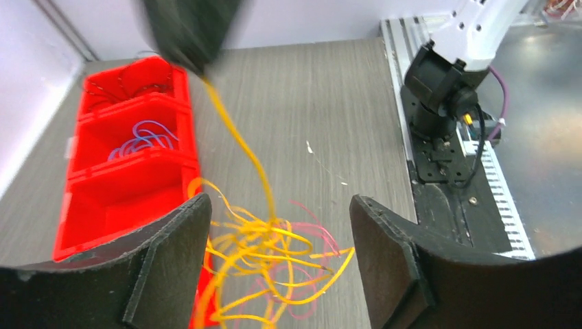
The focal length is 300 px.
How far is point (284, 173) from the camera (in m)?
0.477
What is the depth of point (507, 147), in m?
0.447
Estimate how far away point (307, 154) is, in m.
0.491
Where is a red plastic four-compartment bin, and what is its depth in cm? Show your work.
Position in the image: (134, 167)
Edge pixels: (69, 153), (199, 173)
Size in the image = √((199 - 69)² + (173 - 153)²) = 132 px
Physical size ≈ 20.2 cm
Depth = focal length · physical size / size in the image = 300 · 20.2 / 132 = 45.9 cm
